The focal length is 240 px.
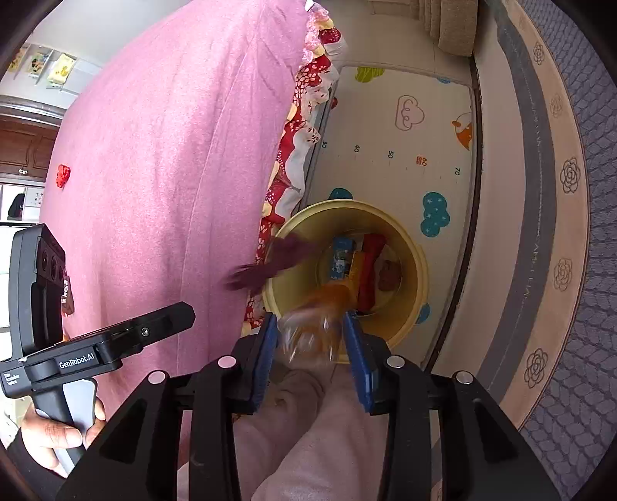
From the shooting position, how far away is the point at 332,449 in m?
0.28

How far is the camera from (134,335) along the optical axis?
104mm

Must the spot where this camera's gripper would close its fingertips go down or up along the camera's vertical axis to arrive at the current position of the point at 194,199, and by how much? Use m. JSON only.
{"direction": "up", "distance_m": 0.111}

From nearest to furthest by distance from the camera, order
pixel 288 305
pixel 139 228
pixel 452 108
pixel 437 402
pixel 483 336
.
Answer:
pixel 437 402
pixel 139 228
pixel 483 336
pixel 288 305
pixel 452 108

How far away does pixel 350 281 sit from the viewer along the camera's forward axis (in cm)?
57.9

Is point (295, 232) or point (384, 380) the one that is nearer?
point (384, 380)

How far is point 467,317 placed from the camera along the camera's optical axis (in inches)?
17.06

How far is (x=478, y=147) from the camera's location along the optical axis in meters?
0.49

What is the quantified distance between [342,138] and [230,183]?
469 mm

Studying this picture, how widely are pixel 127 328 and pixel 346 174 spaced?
65.0 cm

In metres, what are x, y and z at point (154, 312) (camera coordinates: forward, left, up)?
(0.127, 0.098, -0.035)

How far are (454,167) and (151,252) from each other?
28.20 inches

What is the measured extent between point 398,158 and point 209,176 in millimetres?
529

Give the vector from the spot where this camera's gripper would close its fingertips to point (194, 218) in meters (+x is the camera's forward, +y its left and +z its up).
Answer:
(0.148, 0.146, 0.088)

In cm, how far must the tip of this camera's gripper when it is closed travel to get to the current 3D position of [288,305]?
35.2

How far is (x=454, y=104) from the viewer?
1.699 feet

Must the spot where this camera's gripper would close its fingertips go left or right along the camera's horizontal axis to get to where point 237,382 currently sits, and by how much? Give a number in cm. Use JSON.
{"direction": "left", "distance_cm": 2.6}

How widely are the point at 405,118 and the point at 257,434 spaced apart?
3.017ft

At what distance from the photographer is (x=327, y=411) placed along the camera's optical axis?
1.285ft

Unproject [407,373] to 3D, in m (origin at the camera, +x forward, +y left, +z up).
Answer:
(0.074, -0.037, -0.042)

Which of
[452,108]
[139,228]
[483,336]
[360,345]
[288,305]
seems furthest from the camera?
[452,108]

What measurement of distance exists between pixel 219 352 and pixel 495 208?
0.63 meters

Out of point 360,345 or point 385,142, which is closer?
point 360,345

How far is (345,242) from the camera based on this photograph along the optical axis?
0.61 meters

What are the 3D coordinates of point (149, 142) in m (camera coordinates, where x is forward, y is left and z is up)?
(0.215, 0.192, 0.141)

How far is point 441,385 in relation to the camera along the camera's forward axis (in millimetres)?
72

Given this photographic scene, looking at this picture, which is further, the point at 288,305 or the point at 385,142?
the point at 385,142
